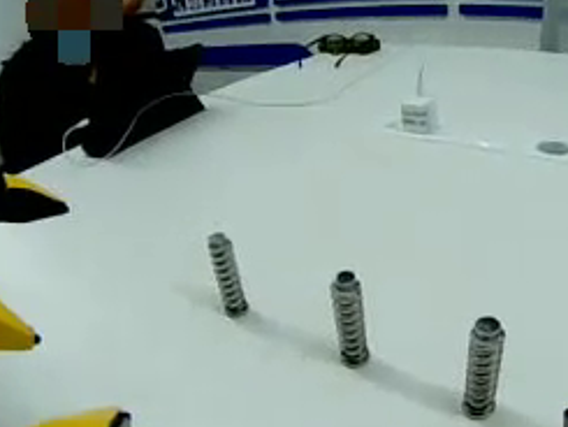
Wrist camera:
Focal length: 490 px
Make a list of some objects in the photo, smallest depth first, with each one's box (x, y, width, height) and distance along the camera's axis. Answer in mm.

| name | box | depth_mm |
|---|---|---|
| metal spring | [461, 316, 44, 104] | 198 |
| metal spring | [332, 272, 39, 95] | 243 |
| metal spring | [209, 232, 39, 86] | 293 |

